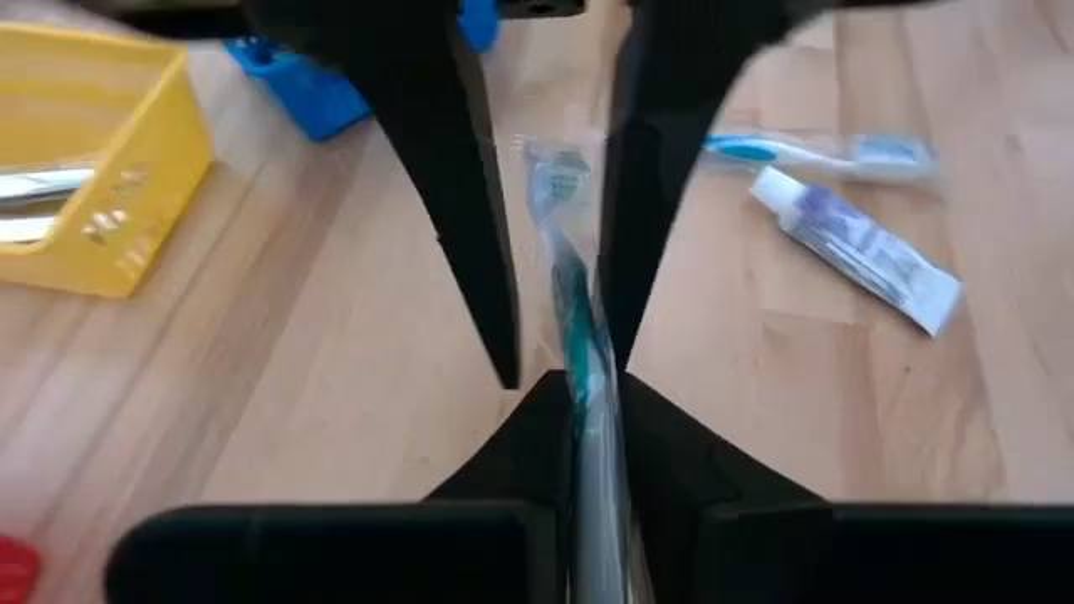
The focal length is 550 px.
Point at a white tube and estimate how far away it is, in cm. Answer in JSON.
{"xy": [826, 225], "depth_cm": 24.2}
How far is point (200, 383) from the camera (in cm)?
22.3
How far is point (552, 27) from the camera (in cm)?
33.6
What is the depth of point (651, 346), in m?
0.232
